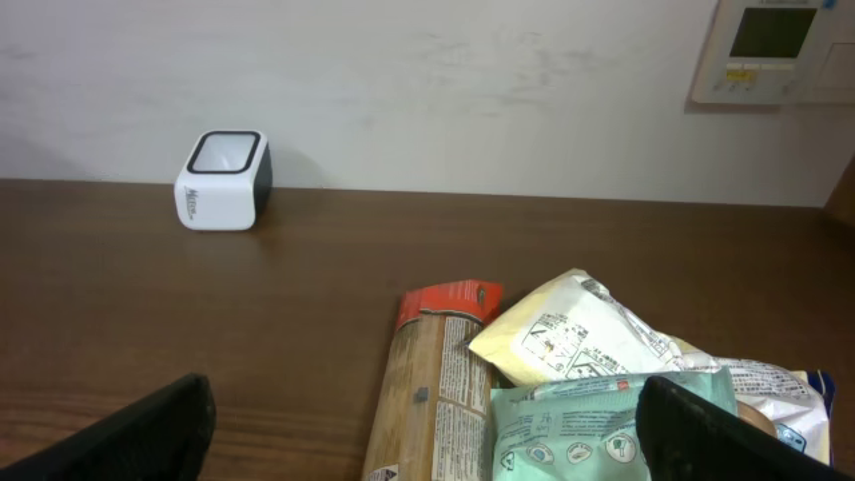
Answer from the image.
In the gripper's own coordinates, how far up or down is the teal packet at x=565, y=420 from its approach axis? down 10.4 centimetres
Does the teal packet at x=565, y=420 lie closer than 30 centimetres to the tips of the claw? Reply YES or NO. YES
